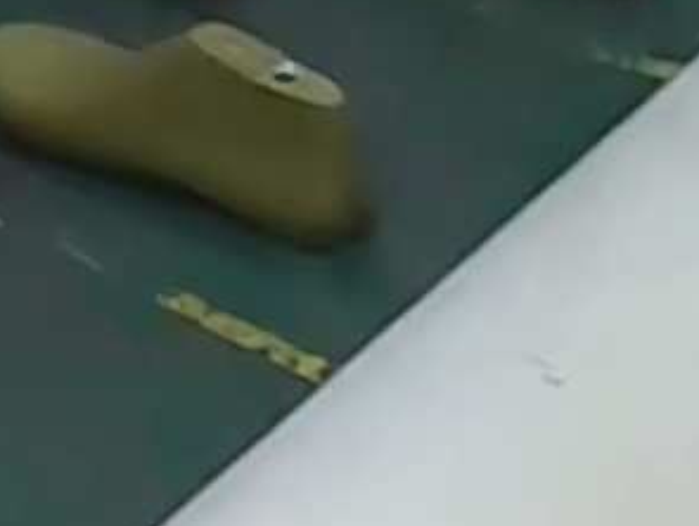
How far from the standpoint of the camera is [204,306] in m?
0.731

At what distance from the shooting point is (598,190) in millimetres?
705

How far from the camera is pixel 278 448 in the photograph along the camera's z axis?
594 mm

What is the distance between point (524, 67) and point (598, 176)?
6.50 inches

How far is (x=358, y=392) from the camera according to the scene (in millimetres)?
616

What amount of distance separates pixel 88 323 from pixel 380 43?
9.86 inches

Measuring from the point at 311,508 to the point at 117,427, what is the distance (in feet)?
0.474

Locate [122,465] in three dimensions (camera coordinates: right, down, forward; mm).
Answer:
(-94, 84, 666)

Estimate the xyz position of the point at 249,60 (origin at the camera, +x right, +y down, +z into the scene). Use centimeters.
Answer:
(-4.4, -9.0, 72.8)

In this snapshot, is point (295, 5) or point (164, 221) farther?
point (295, 5)

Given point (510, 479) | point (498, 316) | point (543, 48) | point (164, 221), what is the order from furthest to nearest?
point (543, 48) > point (164, 221) > point (498, 316) > point (510, 479)

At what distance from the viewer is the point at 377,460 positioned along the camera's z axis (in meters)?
0.589

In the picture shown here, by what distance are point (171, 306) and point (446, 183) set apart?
152 millimetres

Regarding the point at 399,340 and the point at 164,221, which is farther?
the point at 164,221

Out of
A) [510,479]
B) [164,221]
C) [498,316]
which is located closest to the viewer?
[510,479]

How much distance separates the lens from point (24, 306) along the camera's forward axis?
0.737 metres

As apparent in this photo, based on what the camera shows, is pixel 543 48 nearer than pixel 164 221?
No

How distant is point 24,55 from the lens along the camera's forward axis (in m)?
0.809

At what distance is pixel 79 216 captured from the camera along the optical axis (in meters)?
0.766

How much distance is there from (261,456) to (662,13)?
0.418 m

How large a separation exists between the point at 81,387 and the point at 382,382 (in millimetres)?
152

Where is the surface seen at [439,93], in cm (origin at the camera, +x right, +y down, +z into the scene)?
(4.6, -8.7, 84.8)

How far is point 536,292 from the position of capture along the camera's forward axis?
0.657 meters
